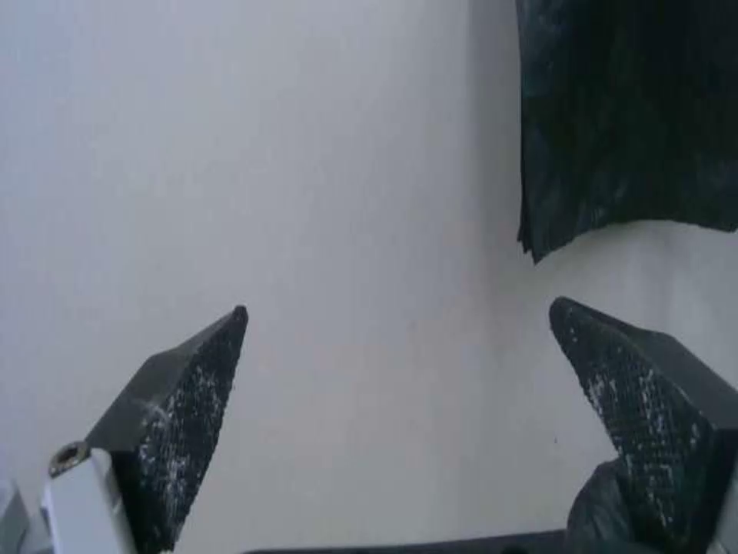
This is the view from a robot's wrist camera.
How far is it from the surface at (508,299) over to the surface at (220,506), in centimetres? Approx. 49.2 cm.
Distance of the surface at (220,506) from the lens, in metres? Approx. 0.579 m.
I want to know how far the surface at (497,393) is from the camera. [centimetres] Approx. 53.5 cm.
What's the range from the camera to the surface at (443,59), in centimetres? Approx. 43.2 cm.
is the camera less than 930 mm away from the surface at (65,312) Yep.
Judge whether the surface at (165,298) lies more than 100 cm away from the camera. Nope.
